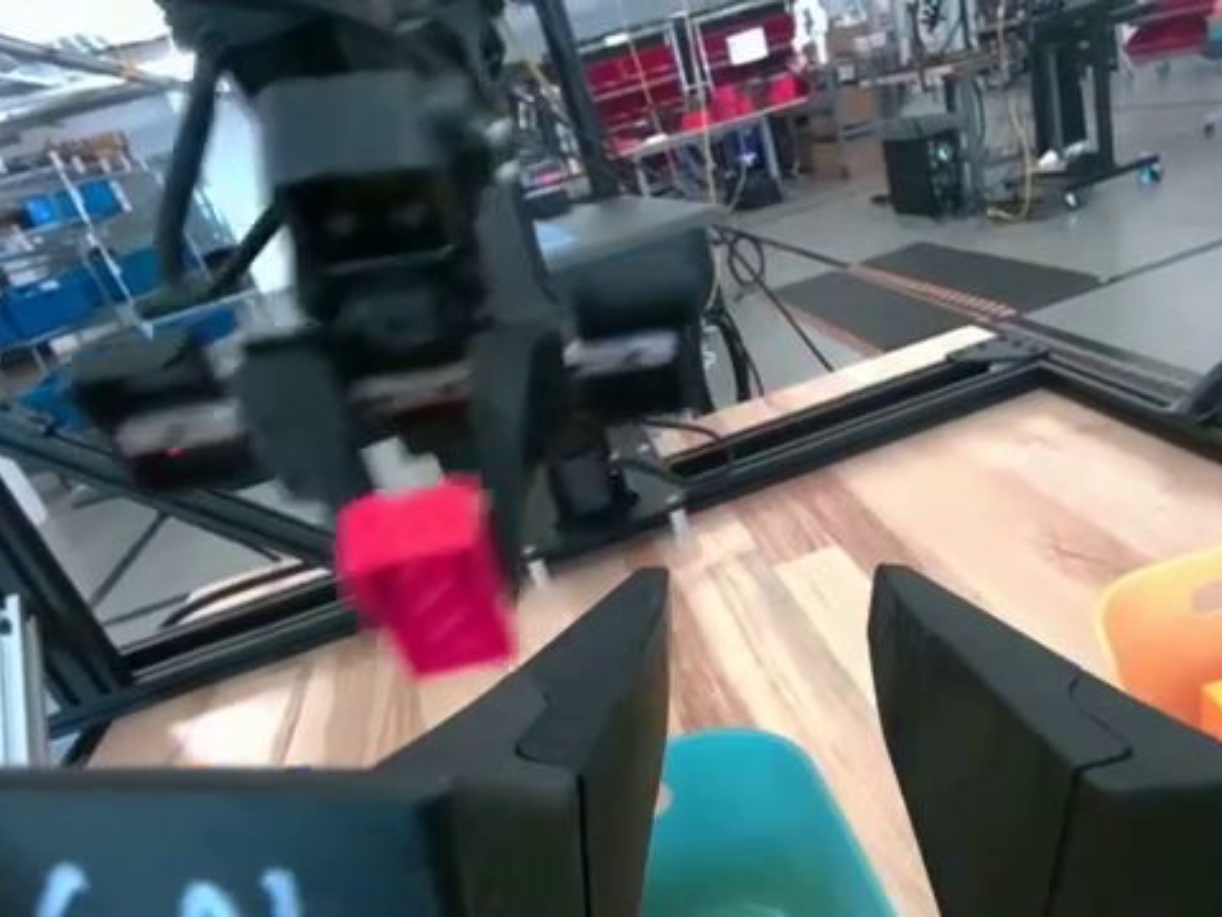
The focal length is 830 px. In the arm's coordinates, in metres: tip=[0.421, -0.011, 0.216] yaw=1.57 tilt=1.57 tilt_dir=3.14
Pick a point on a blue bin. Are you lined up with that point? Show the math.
Blue bin: at (752, 849)
Spot straight below the gripper: below the picture
Offset right in the picture ~ -0.039 m
Offset up in the picture ~ 0.134 m
Picture right, in the arm's axes = (cos(yaw), sin(yaw)) = (cos(1.57), sin(1.57)) = (0.001, 1.000)
Picture up, in the arm's axes = (-sin(yaw), cos(yaw)) = (-1.000, 0.001)
Move = offset right * picture right + offset up * picture up = -0.039 * (0.001, 1.000) + 0.134 * (-1.000, 0.001) = (-0.134, -0.039) m
New position = tip + move = (0.421, -0.011) + (-0.134, -0.039) = (0.287, -0.050) m
Distance to move = sqrt((-0.134)**2 + (-0.039)**2) = 0.140 m
Lined up (within 0.02 m)? 0.140 >= 0.02, so no
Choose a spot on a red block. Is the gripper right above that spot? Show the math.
Red block: at (418, 571)
Spot straight below the gripper: below the picture
Offset right in the picture ~ -0.083 m
Offset up in the picture ~ 0.080 m
Picture right, in the arm's axes = (cos(yaw), sin(yaw)) = (cos(1.57), sin(1.57)) = (0.001, 1.000)
Picture up, in the arm's axes = (-sin(yaw), cos(yaw)) = (-1.000, 0.001)
Move = offset right * picture right + offset up * picture up = -0.083 * (0.001, 1.000) + 0.080 * (-1.000, 0.001) = (-0.080, -0.083) m
New position = tip + move = (0.421, -0.011) + (-0.080, -0.083) = (0.341, -0.094) m
Distance to move = sqrt((-0.080)**2 + (-0.083)**2) = 0.115 m
Lined up (within 0.02 m)? 0.115 >= 0.02, so no
